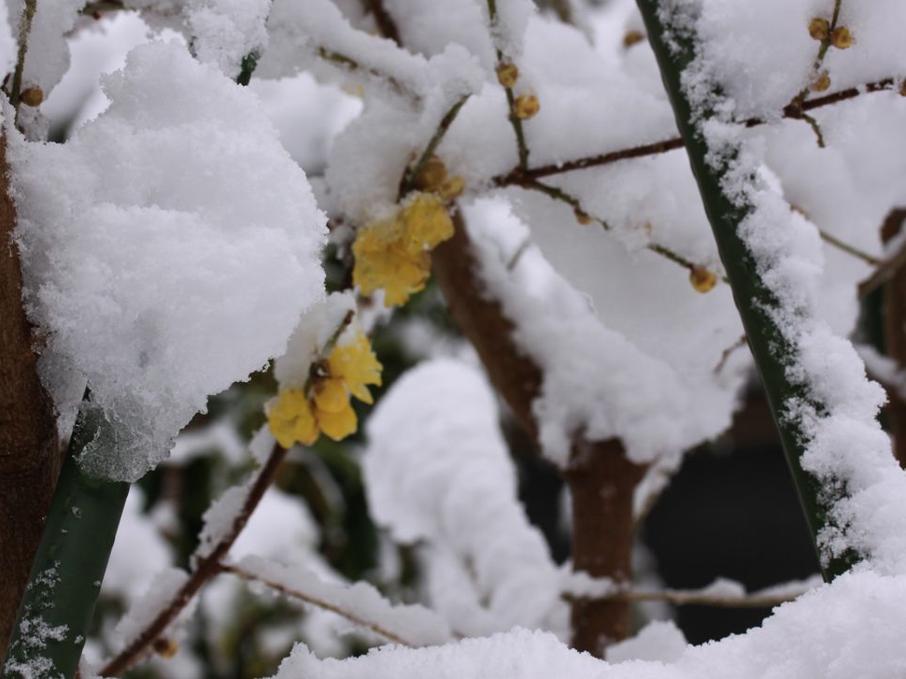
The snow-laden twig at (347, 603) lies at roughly 21.9 inches from the camera.
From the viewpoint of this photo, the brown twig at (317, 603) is 21.5 inches away.
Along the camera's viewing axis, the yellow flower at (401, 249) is 21.3 inches out.
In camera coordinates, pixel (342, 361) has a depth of 20.5 inches.
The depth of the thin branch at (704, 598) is 25.3 inches.
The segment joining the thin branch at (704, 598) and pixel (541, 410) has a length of 5.8 inches.
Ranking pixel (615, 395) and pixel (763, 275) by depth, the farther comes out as pixel (615, 395).
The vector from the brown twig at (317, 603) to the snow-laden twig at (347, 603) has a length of 0.6 inches.
